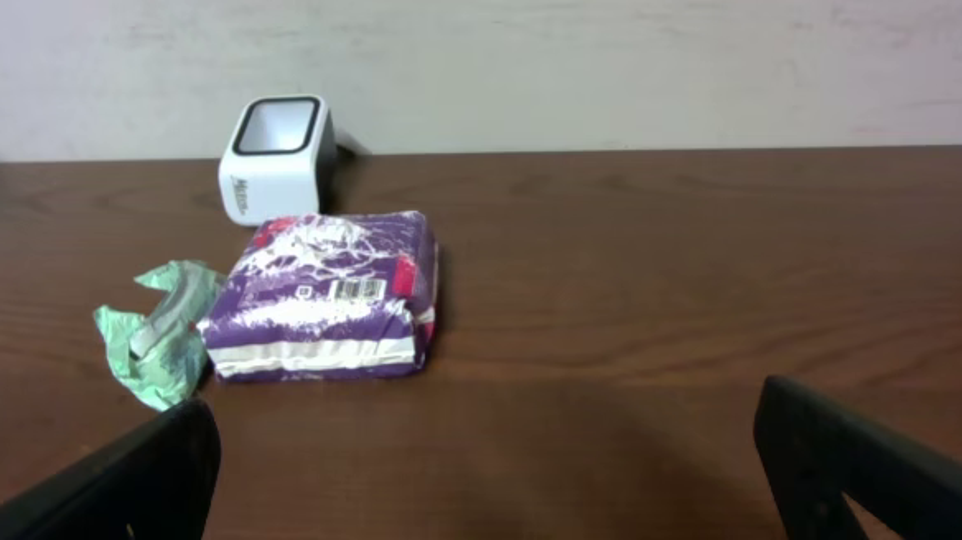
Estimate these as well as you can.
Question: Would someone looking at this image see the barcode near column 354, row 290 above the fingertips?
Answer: Yes.

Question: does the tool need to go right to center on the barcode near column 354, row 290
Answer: No.

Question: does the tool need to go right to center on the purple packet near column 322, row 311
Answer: No.

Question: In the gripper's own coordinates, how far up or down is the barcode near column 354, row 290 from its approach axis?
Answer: The gripper's vertical error to the barcode near column 354, row 290, expressed in its own frame, is 8.3 centimeters down.

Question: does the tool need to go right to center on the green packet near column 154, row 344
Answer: No.

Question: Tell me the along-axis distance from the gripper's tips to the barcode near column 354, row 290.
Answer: Still 19.8 centimeters.

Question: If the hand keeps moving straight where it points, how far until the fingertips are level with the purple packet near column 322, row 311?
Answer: About 18.5 centimeters.

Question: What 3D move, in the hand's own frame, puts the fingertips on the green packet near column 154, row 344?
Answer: In the tool frame, the offset from the fingertips to the green packet near column 154, row 344 is 18.4 centimeters to the left, 11.0 centimeters down and 18.0 centimeters forward.

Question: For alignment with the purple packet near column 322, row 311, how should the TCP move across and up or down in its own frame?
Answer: The gripper should go 8.6 centimeters to the left and 9.0 centimeters down.

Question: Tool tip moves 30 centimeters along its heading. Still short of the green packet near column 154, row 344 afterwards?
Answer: No.

